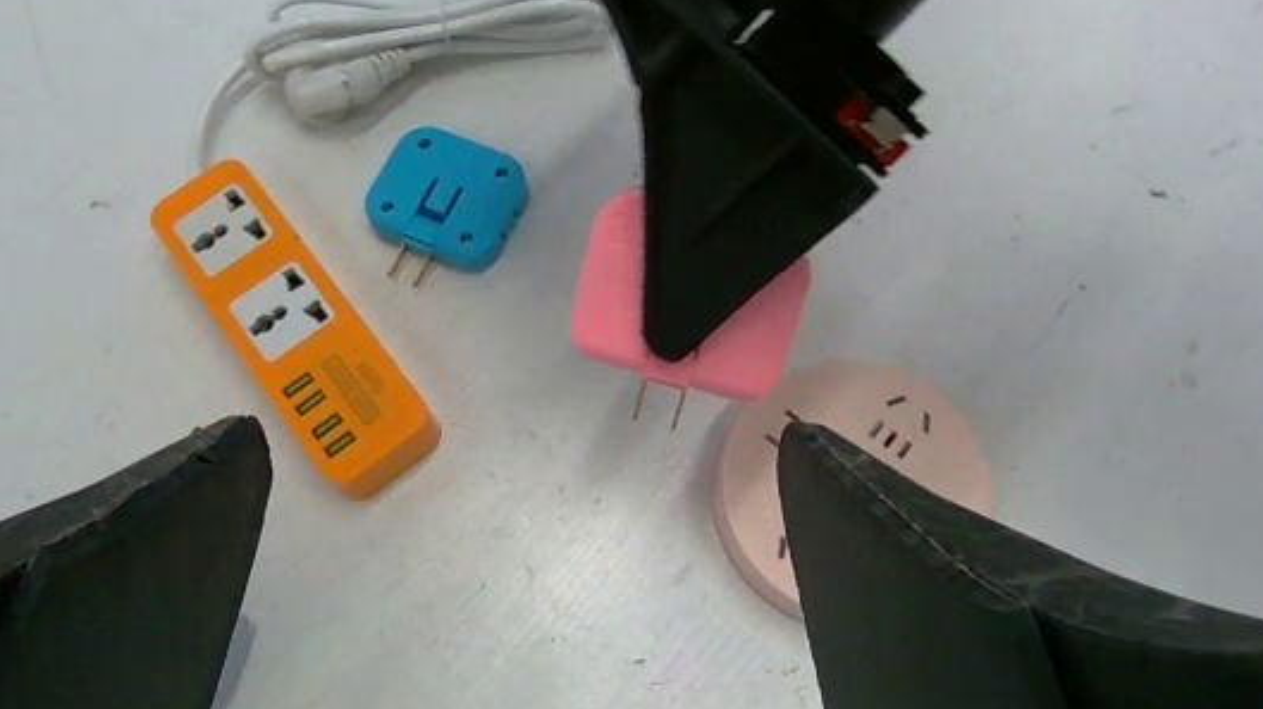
Question: To bring the pink plug horizontally closer to the orange power strip, is moving it leftward in the image the wrong way?
Answer: no

Question: To guard the pink plug against a sideways collision with the orange power strip, on which side of the pink plug should a bumper go, left or right?
Answer: left

